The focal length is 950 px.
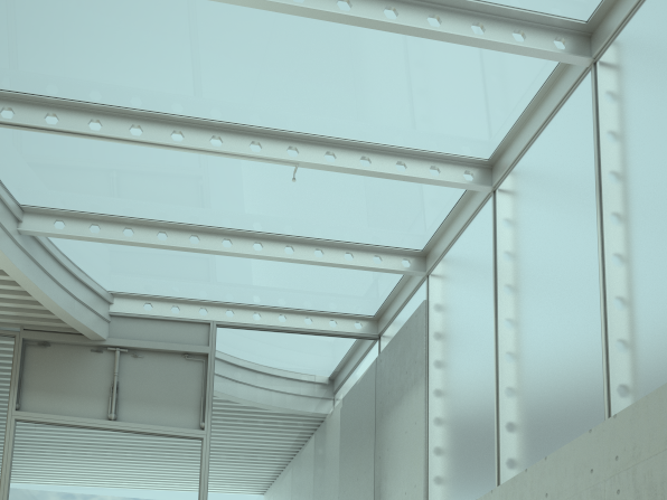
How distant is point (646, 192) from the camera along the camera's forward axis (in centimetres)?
593

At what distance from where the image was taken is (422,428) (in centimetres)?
920

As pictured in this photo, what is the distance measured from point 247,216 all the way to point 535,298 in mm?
3169

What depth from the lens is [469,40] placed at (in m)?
6.81

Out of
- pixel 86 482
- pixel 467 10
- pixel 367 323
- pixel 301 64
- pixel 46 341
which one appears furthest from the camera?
pixel 367 323

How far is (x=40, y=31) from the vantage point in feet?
23.2

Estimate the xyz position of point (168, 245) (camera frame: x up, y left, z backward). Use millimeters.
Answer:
(10, 1531, -9368)

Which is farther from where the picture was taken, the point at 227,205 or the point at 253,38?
the point at 227,205

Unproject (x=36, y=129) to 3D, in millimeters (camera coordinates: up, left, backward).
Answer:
(815, 2158, -7660)

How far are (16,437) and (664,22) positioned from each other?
23.5 ft

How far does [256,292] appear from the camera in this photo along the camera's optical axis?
1084 cm

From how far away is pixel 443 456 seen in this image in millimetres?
8576

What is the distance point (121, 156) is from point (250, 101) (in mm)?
1332

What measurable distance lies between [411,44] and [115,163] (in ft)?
9.09

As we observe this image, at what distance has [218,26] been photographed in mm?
7039

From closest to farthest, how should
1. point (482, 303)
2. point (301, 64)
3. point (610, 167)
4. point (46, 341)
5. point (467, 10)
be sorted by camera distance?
point (610, 167), point (467, 10), point (301, 64), point (482, 303), point (46, 341)

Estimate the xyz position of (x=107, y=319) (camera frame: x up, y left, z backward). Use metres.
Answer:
(-0.76, 2.43, -10.68)

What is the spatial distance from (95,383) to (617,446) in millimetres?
6459

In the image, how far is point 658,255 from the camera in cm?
563

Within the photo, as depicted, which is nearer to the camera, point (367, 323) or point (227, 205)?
point (227, 205)

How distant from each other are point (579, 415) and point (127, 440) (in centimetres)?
559

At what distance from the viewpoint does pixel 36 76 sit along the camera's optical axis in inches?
295

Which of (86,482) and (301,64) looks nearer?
(301,64)
